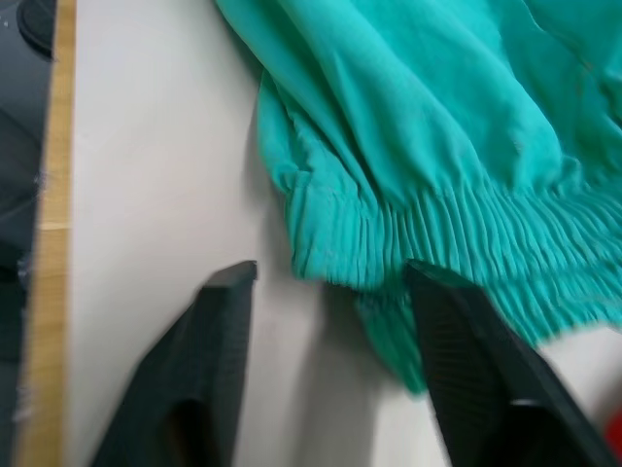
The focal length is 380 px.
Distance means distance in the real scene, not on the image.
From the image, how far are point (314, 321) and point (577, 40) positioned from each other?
0.483ft

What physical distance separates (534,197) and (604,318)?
38mm

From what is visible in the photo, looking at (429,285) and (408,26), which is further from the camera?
(408,26)

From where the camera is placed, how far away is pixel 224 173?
0.13 m

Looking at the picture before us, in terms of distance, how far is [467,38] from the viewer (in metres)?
0.12

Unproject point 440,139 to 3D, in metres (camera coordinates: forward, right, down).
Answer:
(0.112, 0.038, -0.027)

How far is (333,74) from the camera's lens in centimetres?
11.5

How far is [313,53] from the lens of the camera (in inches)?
4.74

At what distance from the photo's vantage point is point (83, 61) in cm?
13.7

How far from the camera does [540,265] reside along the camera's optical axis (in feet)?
0.34

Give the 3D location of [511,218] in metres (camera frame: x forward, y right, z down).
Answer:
(0.108, 0.057, -0.004)

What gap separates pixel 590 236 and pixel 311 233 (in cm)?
8.0

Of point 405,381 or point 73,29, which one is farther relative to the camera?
point 73,29

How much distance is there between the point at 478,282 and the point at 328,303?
1.58 inches

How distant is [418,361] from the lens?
93 millimetres

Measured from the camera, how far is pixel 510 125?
0.12 m

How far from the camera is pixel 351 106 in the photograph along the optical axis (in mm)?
114

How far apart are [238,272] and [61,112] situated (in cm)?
9.3

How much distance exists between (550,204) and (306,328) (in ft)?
0.27

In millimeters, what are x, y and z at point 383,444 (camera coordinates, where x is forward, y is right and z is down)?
(100, 19, 56)
